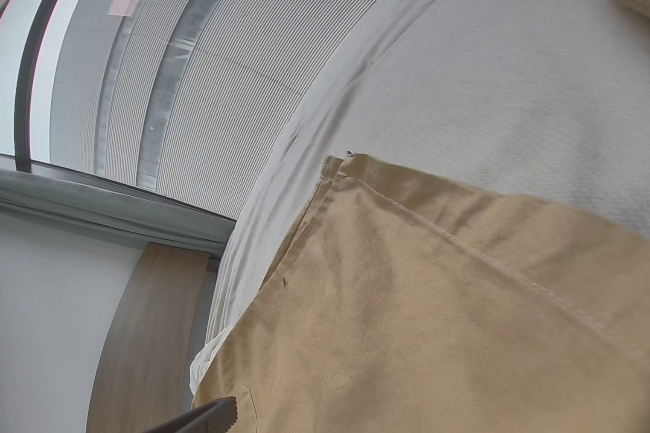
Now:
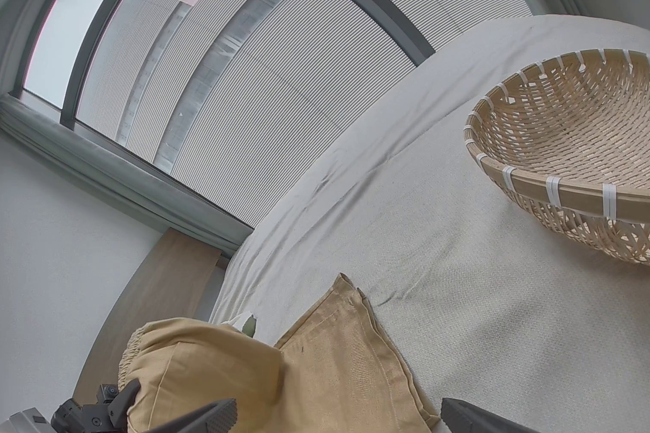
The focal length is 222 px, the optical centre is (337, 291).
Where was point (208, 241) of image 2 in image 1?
[192, 246]
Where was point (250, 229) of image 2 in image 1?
[234, 222]
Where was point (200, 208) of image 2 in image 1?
[174, 213]
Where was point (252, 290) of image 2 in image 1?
[233, 295]
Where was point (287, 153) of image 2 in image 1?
[253, 128]
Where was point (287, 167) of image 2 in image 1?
[258, 142]
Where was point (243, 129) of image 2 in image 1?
[198, 114]
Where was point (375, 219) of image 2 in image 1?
[368, 141]
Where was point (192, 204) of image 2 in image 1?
[164, 211]
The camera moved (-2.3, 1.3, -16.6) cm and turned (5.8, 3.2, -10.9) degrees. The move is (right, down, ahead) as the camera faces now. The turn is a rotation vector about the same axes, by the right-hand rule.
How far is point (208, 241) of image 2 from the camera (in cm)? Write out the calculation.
Match in image 1: (192, 246)
Lens distortion: too large to triangulate
Depth by eye: about 127.8 cm
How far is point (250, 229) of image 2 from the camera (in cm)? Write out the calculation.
Match in image 1: (234, 222)
Lens distortion: too large to triangulate
Depth by eye: about 131.6 cm
